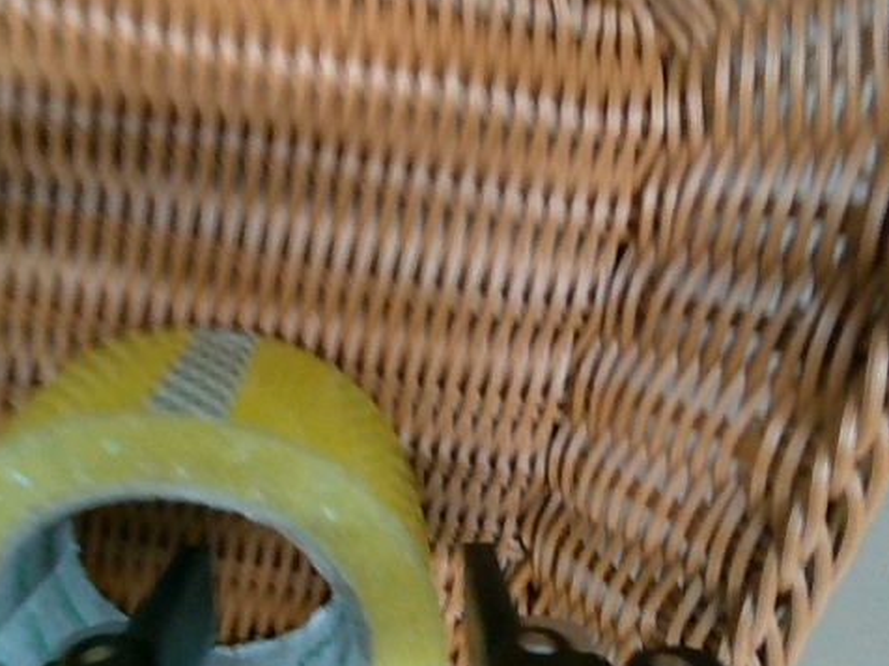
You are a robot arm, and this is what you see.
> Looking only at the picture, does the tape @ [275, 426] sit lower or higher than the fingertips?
Higher.
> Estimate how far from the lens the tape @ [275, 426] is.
12.9 cm.
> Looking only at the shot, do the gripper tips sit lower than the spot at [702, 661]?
No.
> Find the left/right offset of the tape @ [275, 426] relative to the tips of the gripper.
Left: 0.9 cm.
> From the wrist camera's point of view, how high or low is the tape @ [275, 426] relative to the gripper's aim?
Up: 4.4 cm.
